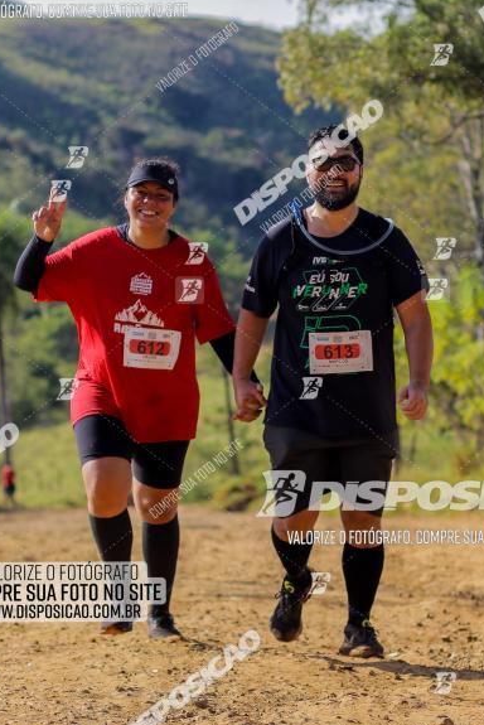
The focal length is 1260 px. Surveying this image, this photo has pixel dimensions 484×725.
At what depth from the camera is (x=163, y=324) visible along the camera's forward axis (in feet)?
21.7

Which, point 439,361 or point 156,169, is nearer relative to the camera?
point 156,169

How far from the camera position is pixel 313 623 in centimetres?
794

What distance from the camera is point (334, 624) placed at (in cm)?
789

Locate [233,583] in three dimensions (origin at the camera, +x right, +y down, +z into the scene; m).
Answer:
(-0.07, 1.78, 10.27)

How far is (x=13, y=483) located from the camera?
3062 centimetres

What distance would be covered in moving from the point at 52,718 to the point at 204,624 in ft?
7.43

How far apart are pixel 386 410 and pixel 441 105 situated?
16.1 meters

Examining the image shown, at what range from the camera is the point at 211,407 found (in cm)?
6185

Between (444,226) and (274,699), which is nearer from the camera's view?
(274,699)

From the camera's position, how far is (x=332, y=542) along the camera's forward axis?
13319 millimetres

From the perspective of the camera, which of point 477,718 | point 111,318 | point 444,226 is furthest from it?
point 444,226

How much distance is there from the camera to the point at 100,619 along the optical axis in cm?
732

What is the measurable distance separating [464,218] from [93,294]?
89.4 feet

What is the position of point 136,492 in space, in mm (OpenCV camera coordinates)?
(-575, 709, 6930)

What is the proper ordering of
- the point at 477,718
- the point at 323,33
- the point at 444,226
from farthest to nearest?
1. the point at 444,226
2. the point at 323,33
3. the point at 477,718

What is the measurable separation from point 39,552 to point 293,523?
757 cm

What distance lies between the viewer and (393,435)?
6.28 meters

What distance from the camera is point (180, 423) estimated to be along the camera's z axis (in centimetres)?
672

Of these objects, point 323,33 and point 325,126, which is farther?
point 323,33

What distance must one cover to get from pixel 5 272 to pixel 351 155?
30.4m

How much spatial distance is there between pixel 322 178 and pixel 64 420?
67.1 meters

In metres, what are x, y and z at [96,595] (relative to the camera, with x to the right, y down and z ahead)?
(-0.94, 1.50, 8.18)
